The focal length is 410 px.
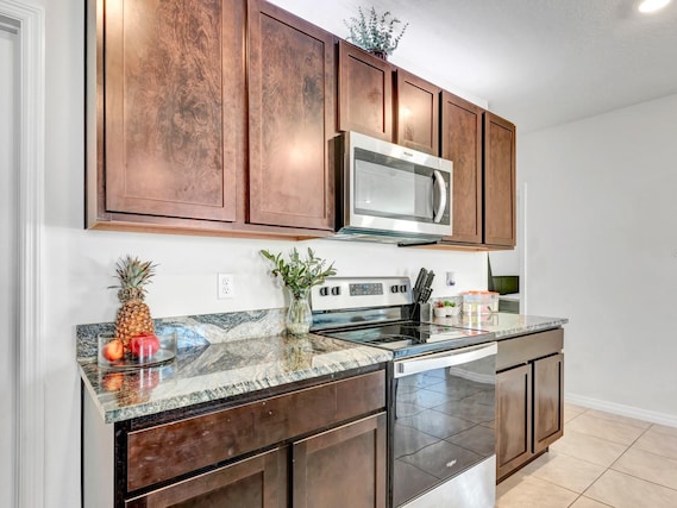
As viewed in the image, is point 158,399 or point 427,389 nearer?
point 158,399

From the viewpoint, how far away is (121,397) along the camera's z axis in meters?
1.03

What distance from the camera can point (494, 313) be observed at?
116 inches

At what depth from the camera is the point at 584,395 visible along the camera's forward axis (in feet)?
12.3

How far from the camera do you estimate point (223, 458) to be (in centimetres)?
112

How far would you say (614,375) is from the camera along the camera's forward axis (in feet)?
11.7

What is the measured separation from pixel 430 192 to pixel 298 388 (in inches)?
51.4

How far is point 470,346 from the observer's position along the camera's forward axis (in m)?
1.94

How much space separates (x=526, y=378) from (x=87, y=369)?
2.20 meters

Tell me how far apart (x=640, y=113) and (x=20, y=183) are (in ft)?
14.0

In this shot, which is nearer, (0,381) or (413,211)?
(0,381)

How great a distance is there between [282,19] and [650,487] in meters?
3.14

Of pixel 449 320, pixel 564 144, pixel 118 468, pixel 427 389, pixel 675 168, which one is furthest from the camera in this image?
pixel 564 144

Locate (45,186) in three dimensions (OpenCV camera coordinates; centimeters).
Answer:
(-101, -23, 140)

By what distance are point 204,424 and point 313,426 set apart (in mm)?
381

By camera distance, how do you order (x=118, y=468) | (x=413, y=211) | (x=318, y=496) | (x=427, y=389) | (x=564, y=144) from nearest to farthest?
(x=118, y=468), (x=318, y=496), (x=427, y=389), (x=413, y=211), (x=564, y=144)

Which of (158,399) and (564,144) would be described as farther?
(564,144)

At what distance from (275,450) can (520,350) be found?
1.63 m

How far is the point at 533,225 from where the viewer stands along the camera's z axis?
4.15 m

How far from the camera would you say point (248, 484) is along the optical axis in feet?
3.85

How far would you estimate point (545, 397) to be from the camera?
2.53 m

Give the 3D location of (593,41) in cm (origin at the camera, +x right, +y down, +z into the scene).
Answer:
(155, -130, 248)

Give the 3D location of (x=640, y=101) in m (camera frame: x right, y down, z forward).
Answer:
(2.52, -1.27, 3.40)
